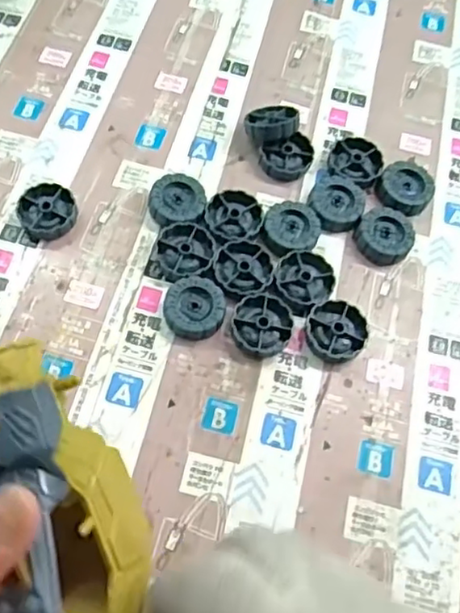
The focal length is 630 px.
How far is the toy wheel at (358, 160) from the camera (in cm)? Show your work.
Endpoints: (331, 148), (380, 172)
True size ≈ 3.9 cm
Size in pixels = √((380 − 331)² + (172 − 148)²) = 55 px
Distance = focal length × true size / size in pixels = 630 × 3.9 / 55 = 44.7 cm
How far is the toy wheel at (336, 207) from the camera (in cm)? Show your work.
Endpoints: (306, 202), (366, 202)
True size ≈ 4.2 cm
Size in pixels = 366 − 306 = 60 px
Distance = focal length × true size / size in pixels = 630 × 4.2 / 60 = 44.1 cm
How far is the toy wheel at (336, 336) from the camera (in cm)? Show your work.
Endpoints: (336, 299), (336, 364)
True size ≈ 4.1 cm
Size in pixels = 364 − 299 = 65 px
Distance = focal length × true size / size in pixels = 630 × 4.1 / 65 = 39.7 cm
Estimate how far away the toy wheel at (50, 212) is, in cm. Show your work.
Endpoints: (16, 212), (78, 212)
True size ≈ 4.2 cm
Size in pixels = 78 − 16 = 62 px
Distance = focal length × true size / size in pixels = 630 × 4.2 / 62 = 42.7 cm
